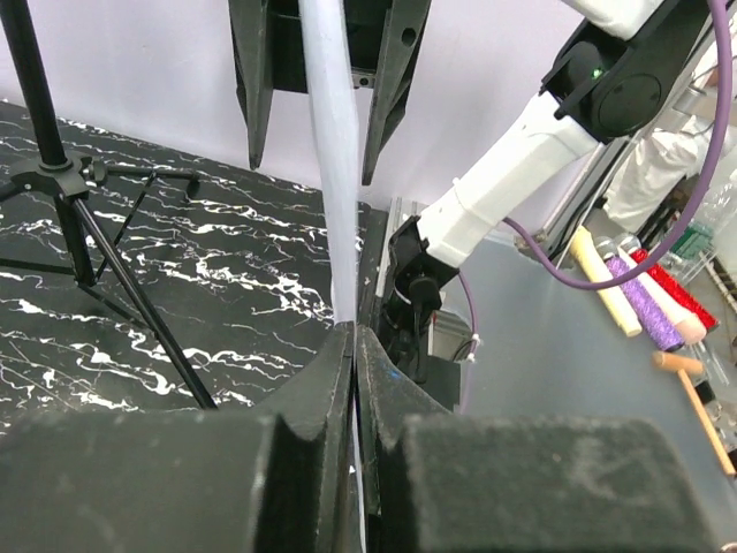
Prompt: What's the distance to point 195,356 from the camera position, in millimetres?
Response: 512 millimetres

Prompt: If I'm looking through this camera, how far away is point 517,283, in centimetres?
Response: 75.2 centimetres

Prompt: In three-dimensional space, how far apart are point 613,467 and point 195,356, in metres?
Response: 0.528 metres

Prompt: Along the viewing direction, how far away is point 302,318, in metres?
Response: 0.589 metres

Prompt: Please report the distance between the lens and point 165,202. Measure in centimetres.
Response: 68.3 centimetres

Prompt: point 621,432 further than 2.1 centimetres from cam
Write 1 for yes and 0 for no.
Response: 1

